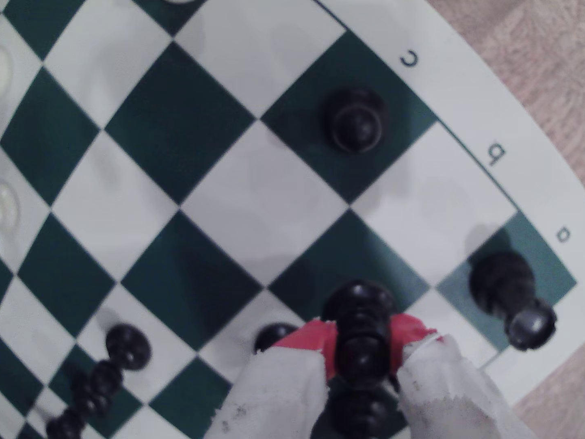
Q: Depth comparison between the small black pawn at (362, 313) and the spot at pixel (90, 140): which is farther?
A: The spot at pixel (90, 140) lies farther out.
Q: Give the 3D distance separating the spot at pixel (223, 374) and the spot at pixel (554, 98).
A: About 14.5 centimeters apart.
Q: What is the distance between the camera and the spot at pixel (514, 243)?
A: It's roughly 14.6 centimeters from the lens.
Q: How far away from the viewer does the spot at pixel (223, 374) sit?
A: It's about 16.9 centimeters away.
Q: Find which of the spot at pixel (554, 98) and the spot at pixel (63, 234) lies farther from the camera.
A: The spot at pixel (63, 234) is further.
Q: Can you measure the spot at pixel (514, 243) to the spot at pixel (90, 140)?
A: Approximately 14.1 centimeters.
